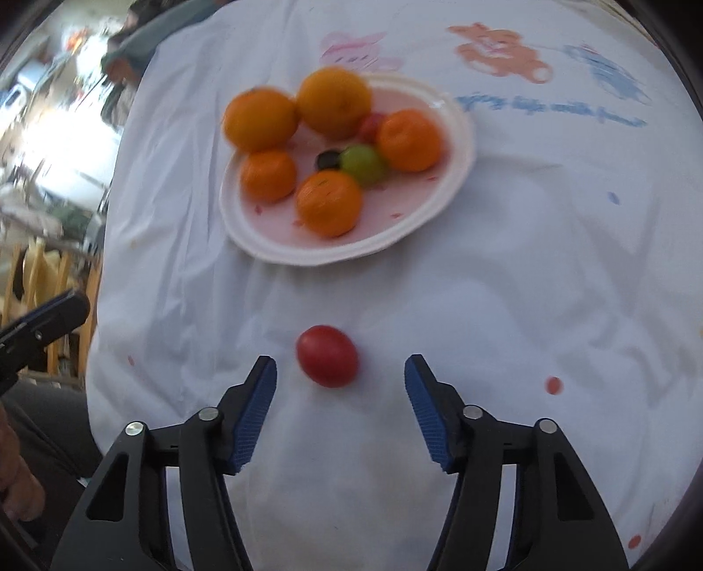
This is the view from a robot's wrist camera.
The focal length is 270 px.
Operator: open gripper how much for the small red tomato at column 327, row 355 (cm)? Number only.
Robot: 3.1
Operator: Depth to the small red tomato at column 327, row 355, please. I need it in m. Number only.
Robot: 0.138
